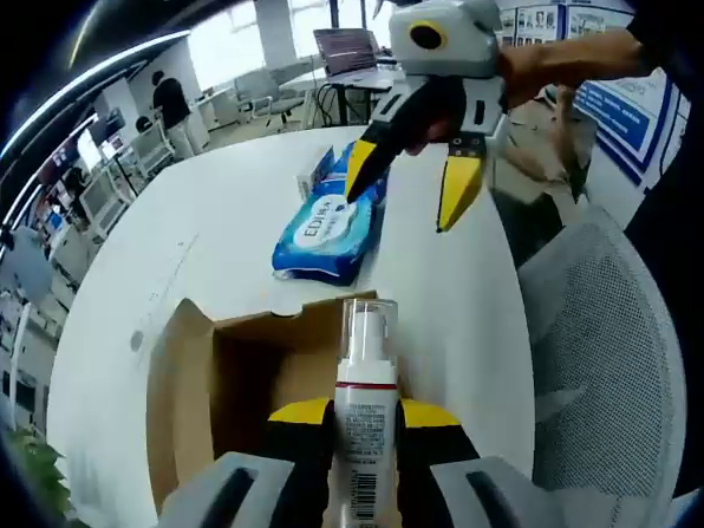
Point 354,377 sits 99mm from the camera.
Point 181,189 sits 596mm from the camera.
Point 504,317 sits 258mm from the camera.
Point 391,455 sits 79mm from the camera.
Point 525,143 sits 675mm from the camera.
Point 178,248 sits 420mm from the camera.
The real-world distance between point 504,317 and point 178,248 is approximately 573mm.
